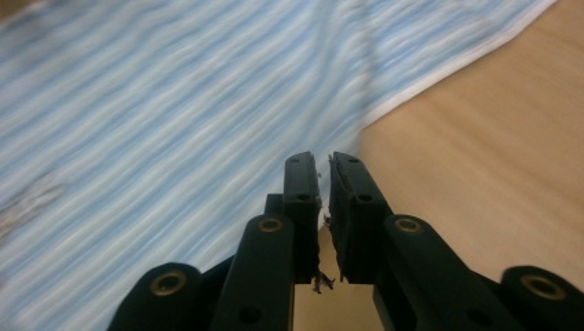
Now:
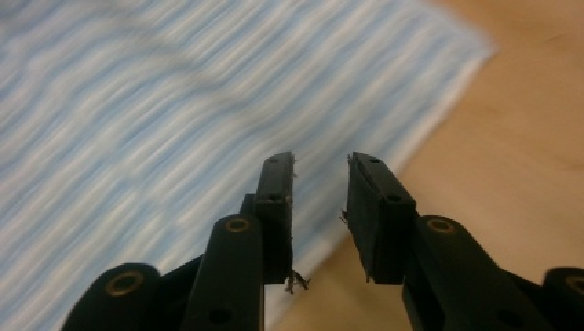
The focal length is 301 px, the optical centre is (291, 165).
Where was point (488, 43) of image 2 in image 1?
out of view
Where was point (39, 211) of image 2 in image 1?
[170, 71]
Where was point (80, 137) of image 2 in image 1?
[201, 23]
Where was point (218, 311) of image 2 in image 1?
on the gripper
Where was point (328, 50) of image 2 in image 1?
out of view
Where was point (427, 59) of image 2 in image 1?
out of view
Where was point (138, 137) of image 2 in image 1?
[246, 25]
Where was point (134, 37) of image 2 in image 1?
out of view
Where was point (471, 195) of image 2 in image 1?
[508, 72]
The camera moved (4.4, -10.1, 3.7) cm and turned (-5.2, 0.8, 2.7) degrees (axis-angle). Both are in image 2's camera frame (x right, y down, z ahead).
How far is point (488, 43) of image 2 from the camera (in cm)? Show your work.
Match in image 1: out of view, so can't triangulate
Estimated depth ≈ 17.5 cm
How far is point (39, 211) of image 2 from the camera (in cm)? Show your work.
Match in image 1: (170, 71)
Lens distortion: small
Without the rotation = (170, 71) rotated by (5.2, -0.8, -2.7) degrees = (156, 46)
Shift in y = 46 − 211 = -165 px
Pixels from centre = 46 − 165 = -119 px
Depth = (focal length × move down − pixels from centre × move ahead) / shift = (301 × (-10.1) − (-119) × 3.7) / (-165) = (-3040.1 − (-440.3)) / (-165) = -2599.8 / (-165) = 15.8 cm
